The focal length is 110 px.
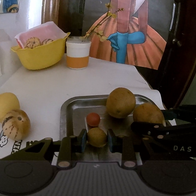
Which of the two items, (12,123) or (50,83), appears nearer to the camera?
(12,123)

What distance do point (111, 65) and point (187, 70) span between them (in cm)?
59.8

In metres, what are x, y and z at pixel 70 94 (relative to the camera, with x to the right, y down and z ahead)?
(-0.064, -0.009, 0.256)

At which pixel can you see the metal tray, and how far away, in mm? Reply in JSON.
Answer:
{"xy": [71, 108], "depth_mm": 213}

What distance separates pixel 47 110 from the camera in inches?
8.09

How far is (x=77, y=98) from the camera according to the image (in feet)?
0.742

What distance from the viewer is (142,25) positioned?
57.6cm

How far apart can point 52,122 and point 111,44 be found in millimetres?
636

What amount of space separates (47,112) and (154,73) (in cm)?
85.4

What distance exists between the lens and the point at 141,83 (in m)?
0.354

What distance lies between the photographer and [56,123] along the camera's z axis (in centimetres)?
18.4

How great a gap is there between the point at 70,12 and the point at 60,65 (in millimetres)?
416

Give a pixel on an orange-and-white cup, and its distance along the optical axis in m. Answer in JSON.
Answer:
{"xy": [78, 55], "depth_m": 0.337}

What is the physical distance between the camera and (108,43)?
0.653 meters

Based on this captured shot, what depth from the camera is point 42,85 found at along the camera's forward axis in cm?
27.2

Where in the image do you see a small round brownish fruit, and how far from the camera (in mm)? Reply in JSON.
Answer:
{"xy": [96, 139], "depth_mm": 137}

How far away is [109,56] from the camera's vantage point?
0.713 metres

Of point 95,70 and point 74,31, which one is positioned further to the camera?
point 74,31

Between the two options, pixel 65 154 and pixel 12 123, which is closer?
pixel 65 154

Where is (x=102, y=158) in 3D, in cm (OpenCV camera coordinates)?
(0.6, 8.6, 14.3)

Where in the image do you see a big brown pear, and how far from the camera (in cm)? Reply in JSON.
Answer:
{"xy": [120, 104], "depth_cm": 18.2}

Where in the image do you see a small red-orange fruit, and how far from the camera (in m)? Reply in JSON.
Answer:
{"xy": [93, 119], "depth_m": 0.181}

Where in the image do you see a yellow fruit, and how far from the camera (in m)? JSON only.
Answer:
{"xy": [6, 106], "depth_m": 0.142}
